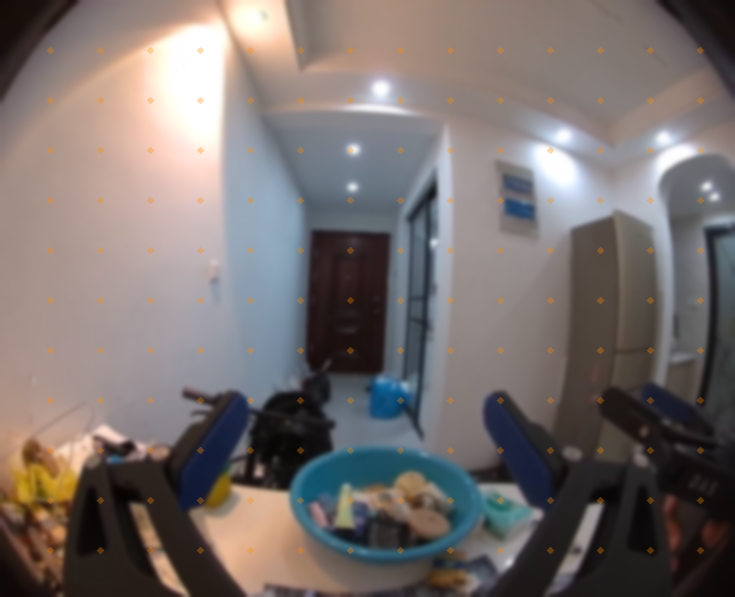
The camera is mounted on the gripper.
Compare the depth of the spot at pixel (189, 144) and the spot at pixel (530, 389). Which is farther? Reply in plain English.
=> Seen from the camera, of the spot at pixel (189, 144) and the spot at pixel (530, 389) the further one is the spot at pixel (530, 389).
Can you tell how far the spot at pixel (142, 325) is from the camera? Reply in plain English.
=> The distance between the lens and the spot at pixel (142, 325) is 0.73 metres.
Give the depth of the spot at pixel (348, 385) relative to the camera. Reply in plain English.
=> The camera sees the spot at pixel (348, 385) at a depth of 3.73 metres.
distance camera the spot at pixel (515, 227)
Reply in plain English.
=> The spot at pixel (515, 227) has a depth from the camera of 1.57 metres.
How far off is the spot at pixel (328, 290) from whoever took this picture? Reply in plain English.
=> From the lens, the spot at pixel (328, 290) is about 4.20 metres away.
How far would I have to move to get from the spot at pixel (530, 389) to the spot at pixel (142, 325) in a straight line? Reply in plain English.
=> A straight line from the spot at pixel (530, 389) to the spot at pixel (142, 325) would be 2.11 metres long.
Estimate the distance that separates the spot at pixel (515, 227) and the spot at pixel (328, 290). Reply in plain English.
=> The direct distance between the spot at pixel (515, 227) and the spot at pixel (328, 290) works out to 3.05 metres.
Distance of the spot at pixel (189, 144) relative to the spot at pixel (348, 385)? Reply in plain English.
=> The Euclidean distance from the spot at pixel (348, 385) to the spot at pixel (189, 144) measures 3.39 metres.
